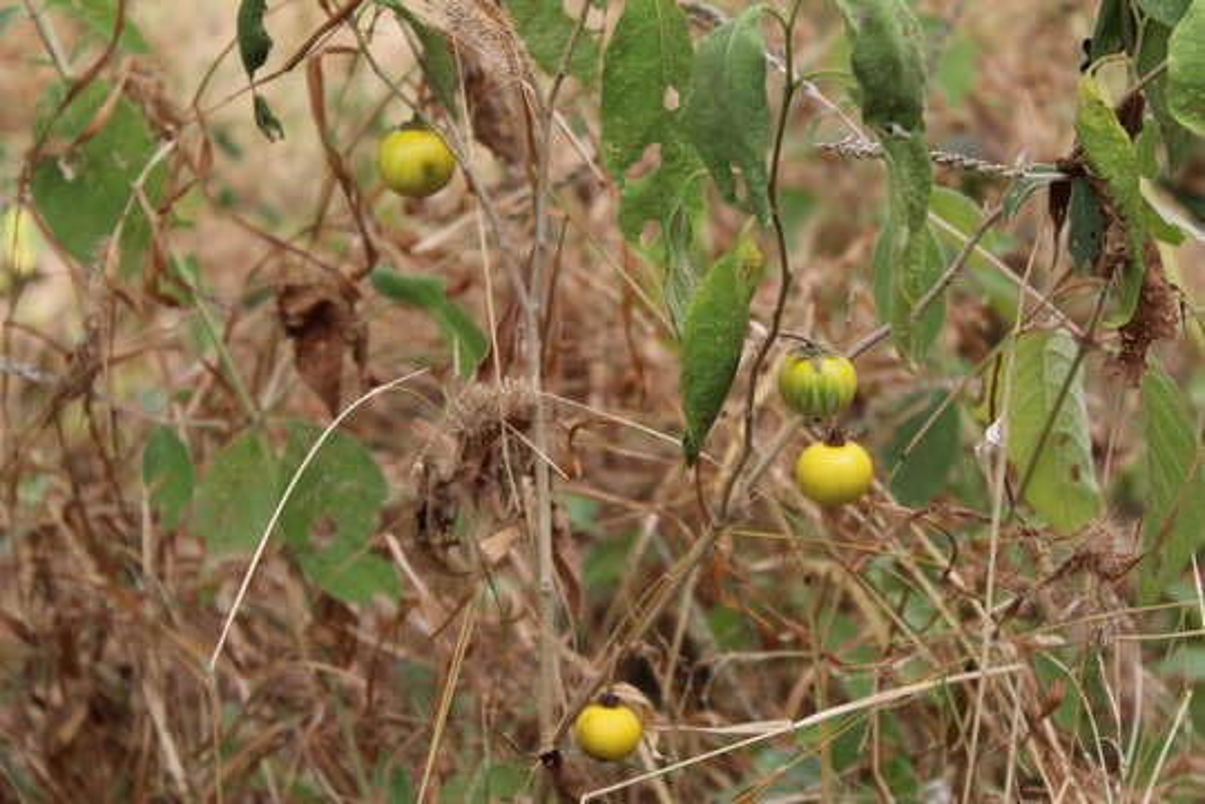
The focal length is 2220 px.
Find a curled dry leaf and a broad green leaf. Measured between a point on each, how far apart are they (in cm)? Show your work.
Curled dry leaf: at (1148, 320), depth ≈ 78.9 cm
Broad green leaf: at (1119, 184), depth ≈ 73.9 cm
Offset in the image plane ≈ 4.9 cm
Depth offset = 78.9 - 73.9 = 5.0 cm
Distance = √(offset in the image plane² + depth offset²) = √(4.9² + 5.0²) = 7.0 cm
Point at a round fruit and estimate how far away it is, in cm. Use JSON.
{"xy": [817, 385], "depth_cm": 74.7}
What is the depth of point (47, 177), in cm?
103.1
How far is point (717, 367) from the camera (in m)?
0.723
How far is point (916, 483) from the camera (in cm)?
108.3
